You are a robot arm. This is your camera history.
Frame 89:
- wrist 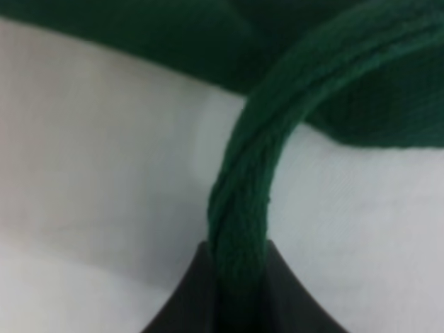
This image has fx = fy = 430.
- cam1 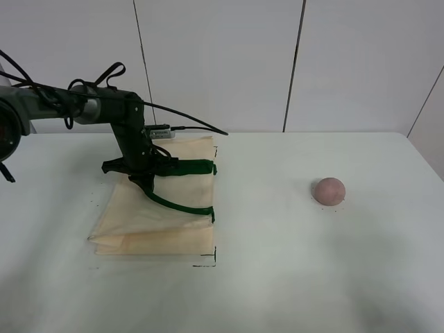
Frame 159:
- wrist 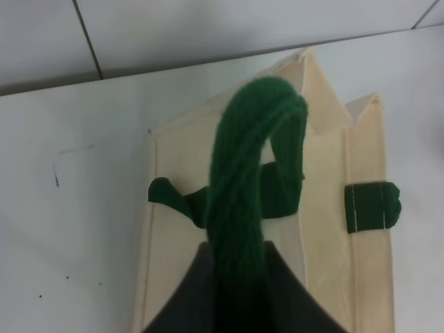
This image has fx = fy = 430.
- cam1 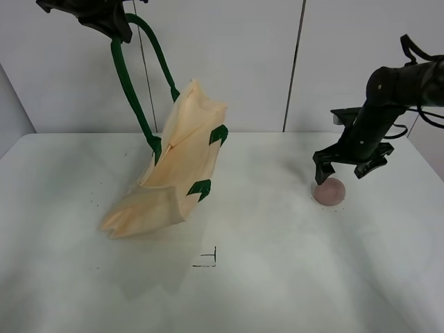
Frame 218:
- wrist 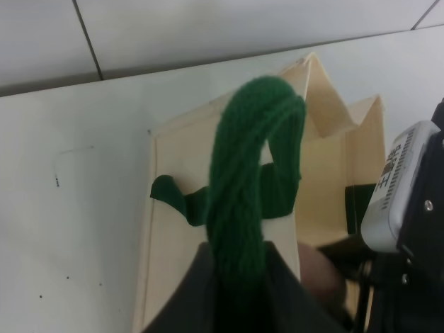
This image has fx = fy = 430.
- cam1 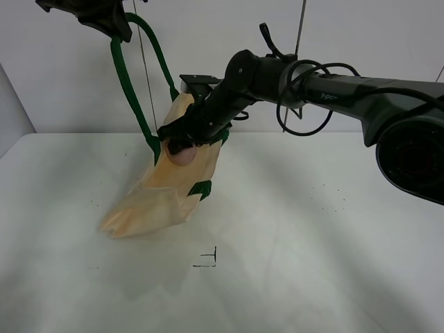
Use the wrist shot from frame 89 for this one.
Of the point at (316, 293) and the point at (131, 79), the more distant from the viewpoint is the point at (316, 293).
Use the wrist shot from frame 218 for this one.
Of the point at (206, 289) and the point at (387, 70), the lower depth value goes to the point at (206, 289).
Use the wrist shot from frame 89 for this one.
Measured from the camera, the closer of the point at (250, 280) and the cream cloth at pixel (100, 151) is the point at (250, 280).
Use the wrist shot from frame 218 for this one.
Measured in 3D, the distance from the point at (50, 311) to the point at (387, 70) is 48 centimeters.
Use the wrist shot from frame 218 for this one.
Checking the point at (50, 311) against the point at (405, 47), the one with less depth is the point at (50, 311).
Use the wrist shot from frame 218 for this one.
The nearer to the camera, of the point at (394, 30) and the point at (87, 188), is the point at (87, 188).
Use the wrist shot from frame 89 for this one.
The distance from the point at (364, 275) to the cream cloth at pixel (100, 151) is 10 centimeters.
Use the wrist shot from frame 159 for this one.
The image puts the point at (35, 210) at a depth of 47 centimeters.
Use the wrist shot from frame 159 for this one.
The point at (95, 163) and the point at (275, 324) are 43 centimeters apart.
